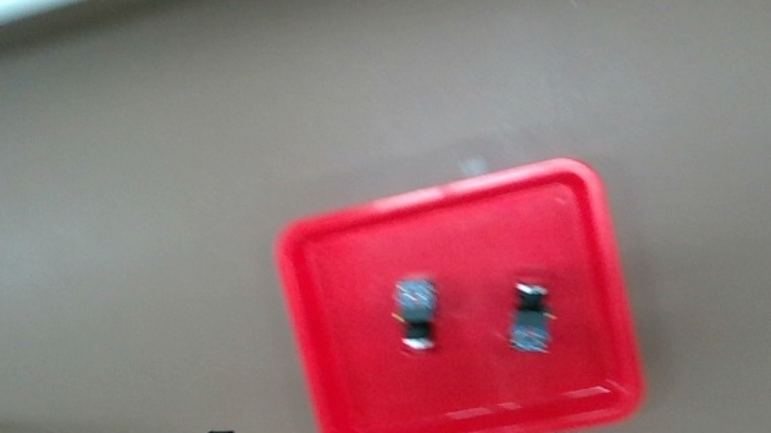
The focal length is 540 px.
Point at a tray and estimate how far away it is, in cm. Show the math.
Location: (342, 361)
Opposite edges: (299, 352), (624, 282)
Span in the image = √((624 - 299)² + (352 - 282)²) = 332 px
Real span ≈ 34.1 cm
Depth = focal length × real span / span in the image = 540 × 34.1 / 332 = 55.5 cm
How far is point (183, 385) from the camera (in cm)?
62.4
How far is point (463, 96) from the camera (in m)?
0.545
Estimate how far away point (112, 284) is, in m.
0.619
